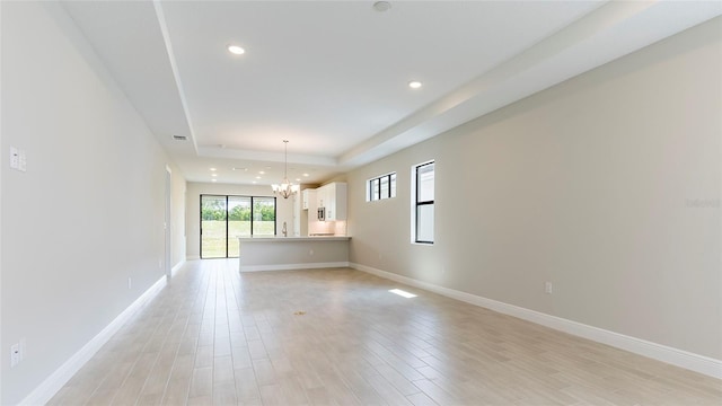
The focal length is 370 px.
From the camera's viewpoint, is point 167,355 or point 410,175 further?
point 410,175

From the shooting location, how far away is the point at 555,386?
8.10 feet

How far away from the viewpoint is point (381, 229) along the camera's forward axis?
7812 millimetres

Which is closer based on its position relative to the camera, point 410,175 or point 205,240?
point 410,175

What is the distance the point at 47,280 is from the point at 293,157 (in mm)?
6309

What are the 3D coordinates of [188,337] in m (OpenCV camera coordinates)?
(-1.62, 1.27, 3.54)

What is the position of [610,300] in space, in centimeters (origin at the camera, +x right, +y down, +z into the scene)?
(222, 87, 333)

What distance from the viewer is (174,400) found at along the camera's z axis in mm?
2266

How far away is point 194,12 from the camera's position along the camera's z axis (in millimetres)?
2869

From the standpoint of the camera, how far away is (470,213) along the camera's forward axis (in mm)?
5156

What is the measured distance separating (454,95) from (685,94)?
2.24 metres

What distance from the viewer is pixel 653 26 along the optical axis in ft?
9.09

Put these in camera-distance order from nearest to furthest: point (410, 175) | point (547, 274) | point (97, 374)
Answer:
point (97, 374)
point (547, 274)
point (410, 175)

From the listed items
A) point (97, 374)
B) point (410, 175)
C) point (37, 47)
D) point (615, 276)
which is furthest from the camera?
point (410, 175)

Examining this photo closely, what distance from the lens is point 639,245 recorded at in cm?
313

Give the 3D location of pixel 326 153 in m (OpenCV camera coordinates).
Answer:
(-0.78, -1.11, 8.45)

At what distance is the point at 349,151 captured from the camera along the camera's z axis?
809 centimetres

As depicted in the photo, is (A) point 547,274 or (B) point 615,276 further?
(A) point 547,274

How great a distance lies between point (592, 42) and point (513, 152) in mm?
1621

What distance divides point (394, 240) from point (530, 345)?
13.4 feet

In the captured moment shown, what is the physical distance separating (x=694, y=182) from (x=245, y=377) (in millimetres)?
3570

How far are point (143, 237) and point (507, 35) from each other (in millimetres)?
4873

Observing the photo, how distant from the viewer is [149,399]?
2281mm
